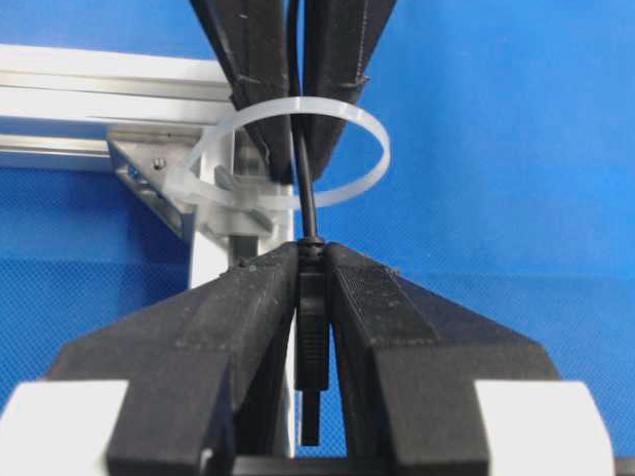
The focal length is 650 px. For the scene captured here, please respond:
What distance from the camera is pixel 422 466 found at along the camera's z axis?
0.199 ft

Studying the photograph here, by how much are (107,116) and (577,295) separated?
0.169 m

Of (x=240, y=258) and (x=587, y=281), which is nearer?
(x=240, y=258)

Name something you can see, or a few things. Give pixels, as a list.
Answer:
- wire (307, 183)

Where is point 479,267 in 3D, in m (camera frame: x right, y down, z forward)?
(0.057, 0.010, 0.230)

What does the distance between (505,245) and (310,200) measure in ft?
0.315

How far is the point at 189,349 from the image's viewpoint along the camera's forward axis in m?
0.076

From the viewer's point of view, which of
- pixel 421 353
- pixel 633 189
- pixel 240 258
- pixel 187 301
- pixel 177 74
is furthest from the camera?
pixel 633 189

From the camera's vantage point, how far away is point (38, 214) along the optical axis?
21.3 cm

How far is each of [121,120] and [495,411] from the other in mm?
167

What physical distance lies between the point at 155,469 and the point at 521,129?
0.237 m

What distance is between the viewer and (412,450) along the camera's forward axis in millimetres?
62

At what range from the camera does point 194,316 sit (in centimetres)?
9.0

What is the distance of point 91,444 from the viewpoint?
0.062m

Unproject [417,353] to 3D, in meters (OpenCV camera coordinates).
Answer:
(0.011, 0.013, 0.074)

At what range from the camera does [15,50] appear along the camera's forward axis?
20.8cm

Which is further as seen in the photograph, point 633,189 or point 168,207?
point 633,189

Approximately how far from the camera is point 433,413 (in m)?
0.065
